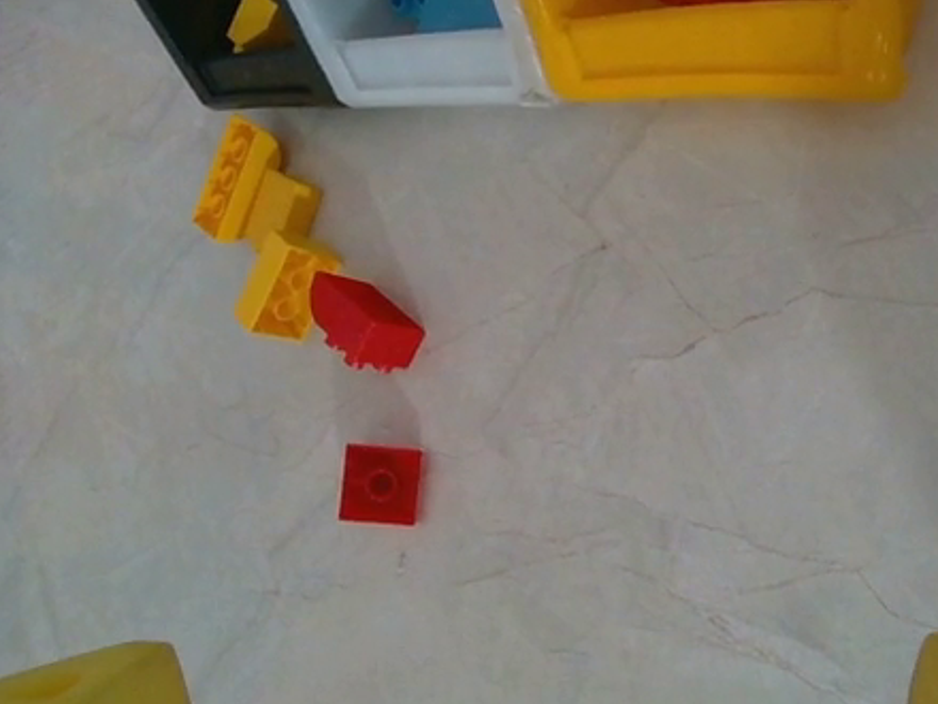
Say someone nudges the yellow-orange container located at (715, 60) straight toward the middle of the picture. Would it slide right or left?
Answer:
left
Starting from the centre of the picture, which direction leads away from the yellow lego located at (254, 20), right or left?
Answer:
right
